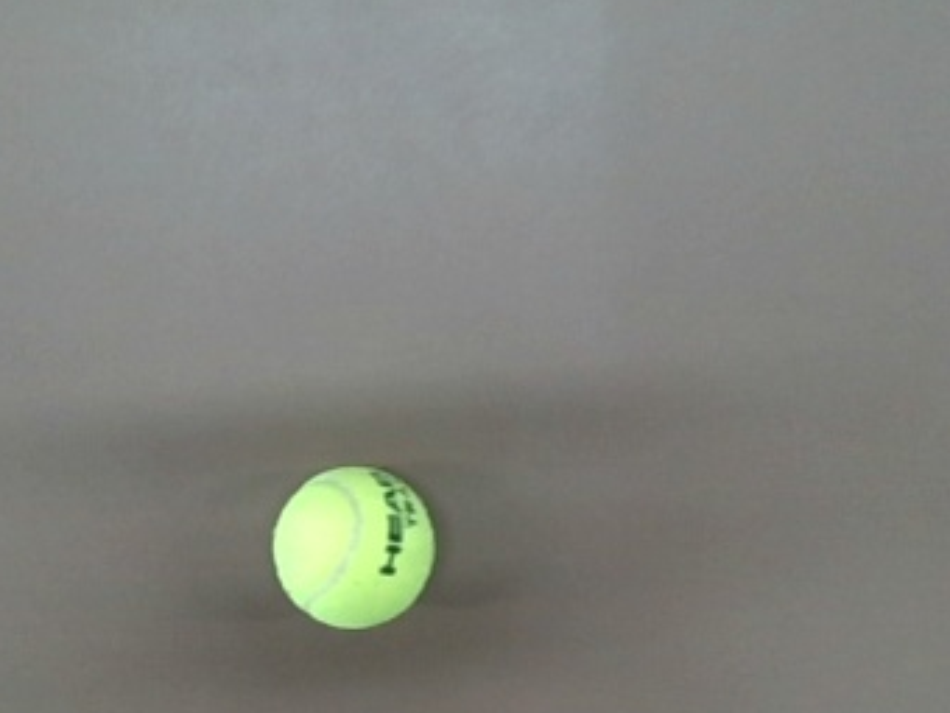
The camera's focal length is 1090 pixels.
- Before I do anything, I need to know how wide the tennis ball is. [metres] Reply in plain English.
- About 0.065 metres, judging by the image.
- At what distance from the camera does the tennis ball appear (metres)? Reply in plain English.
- Roughly 0.423 metres from the viewpoint.
